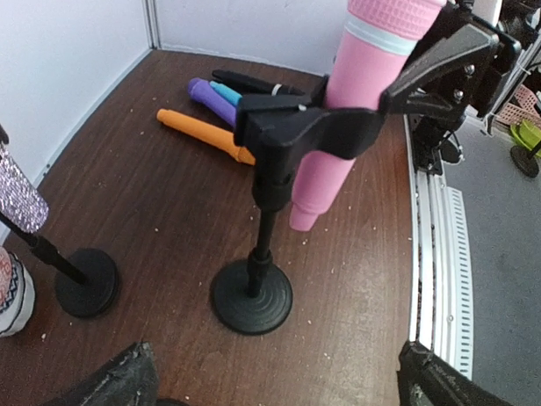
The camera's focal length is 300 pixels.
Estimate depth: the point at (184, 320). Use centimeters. 36.9
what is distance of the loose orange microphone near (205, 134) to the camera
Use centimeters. 51.7
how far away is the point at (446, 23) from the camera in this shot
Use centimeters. 13.9
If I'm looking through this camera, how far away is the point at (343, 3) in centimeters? 58.8
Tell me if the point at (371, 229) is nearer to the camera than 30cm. no
